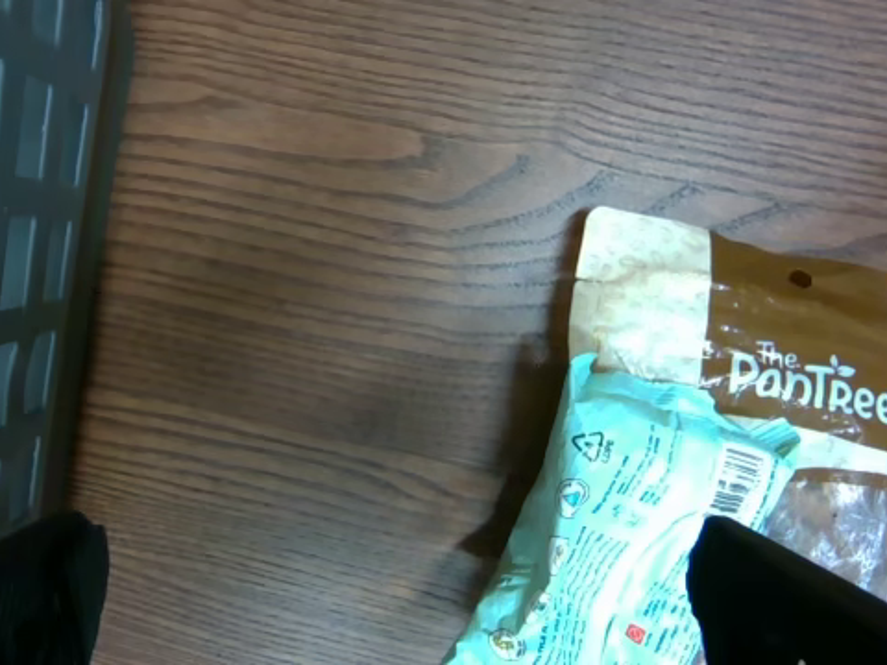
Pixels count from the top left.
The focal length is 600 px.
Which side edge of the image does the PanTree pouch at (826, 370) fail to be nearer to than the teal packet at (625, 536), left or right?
left

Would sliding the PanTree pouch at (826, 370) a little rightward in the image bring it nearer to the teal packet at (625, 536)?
no

